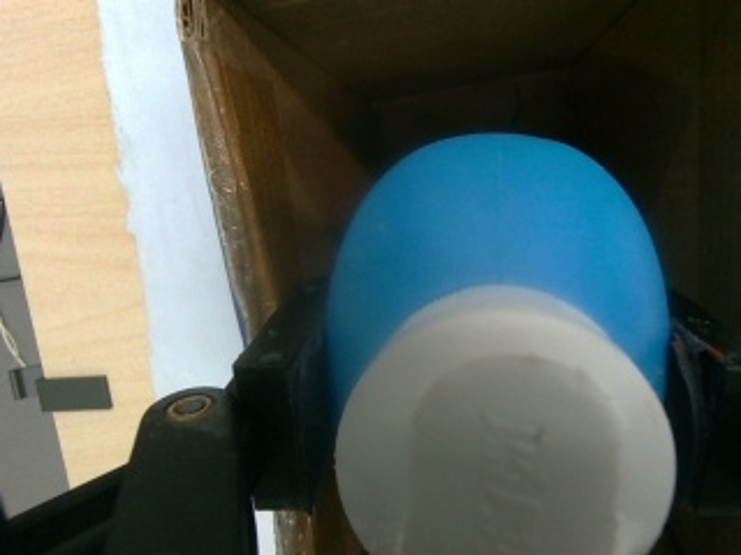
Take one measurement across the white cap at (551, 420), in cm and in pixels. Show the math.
True span ≈ 3.8 cm
Endpoints: (341, 420), (665, 420)
Span in the image = 665 - 341 = 324 px
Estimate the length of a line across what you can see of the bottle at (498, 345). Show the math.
True span ≈ 5.4 cm
Endpoints: (330, 354), (665, 338)
Span in the image = sqrt((665 - 330)^2 + (354 - 338)^2) = 335 px
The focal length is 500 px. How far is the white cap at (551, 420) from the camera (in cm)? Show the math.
Depth = focal length * true span / span in the image = 500 * 3.8 / 324 = 5.9 cm
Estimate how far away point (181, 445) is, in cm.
6.2
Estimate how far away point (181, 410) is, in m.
0.068
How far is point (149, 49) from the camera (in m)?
0.250
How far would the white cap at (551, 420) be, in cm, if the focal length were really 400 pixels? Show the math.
Depth = focal length * true span / span in the image = 400 * 3.8 / 324 = 4.7 cm
